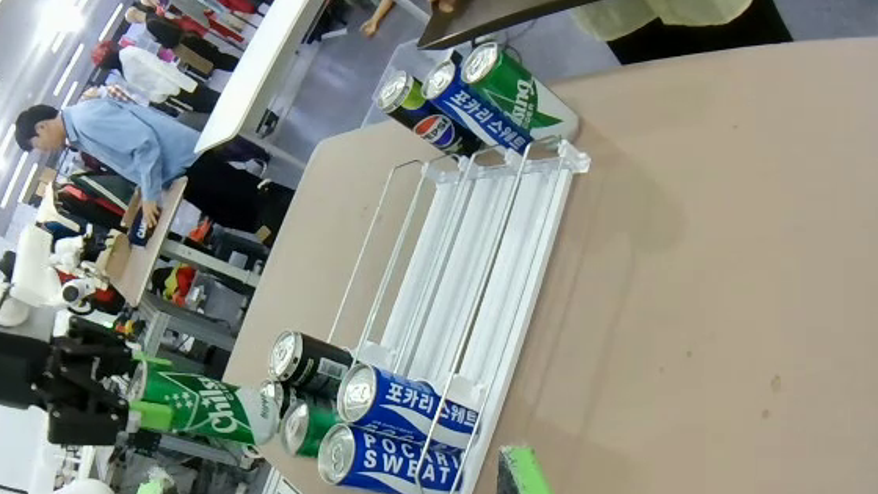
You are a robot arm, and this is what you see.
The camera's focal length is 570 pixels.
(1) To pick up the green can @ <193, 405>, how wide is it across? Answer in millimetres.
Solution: 54 millimeters.
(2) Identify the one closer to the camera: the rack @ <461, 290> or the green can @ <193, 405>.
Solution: The green can.
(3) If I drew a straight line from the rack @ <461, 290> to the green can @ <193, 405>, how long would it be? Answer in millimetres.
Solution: 309 millimeters.
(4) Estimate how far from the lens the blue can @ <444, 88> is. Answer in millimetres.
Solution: 554 millimeters.
